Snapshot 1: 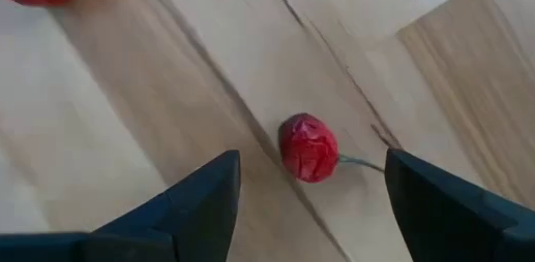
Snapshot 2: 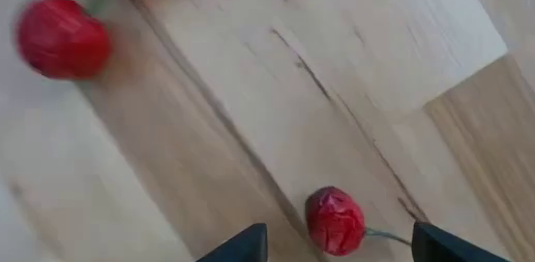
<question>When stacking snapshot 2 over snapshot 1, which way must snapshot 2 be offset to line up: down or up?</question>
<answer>up</answer>
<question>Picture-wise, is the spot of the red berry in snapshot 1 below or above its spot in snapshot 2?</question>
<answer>above</answer>
